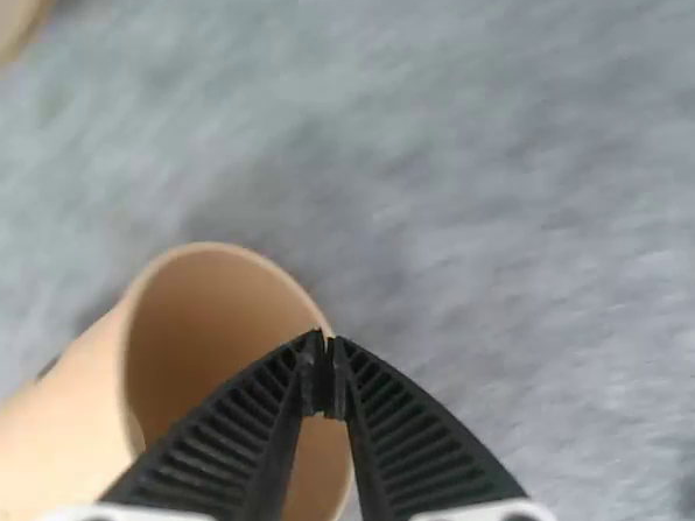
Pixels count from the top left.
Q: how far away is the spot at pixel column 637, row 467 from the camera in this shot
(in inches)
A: 7.3 inches.
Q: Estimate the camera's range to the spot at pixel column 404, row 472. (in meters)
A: 0.088 meters.
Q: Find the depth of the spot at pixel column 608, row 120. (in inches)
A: 5.6 inches.
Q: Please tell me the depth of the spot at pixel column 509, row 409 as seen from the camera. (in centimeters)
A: 17.8 centimeters.
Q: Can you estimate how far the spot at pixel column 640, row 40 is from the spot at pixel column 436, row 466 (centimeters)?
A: 11.9 centimeters.
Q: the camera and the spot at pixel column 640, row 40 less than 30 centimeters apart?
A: Yep.
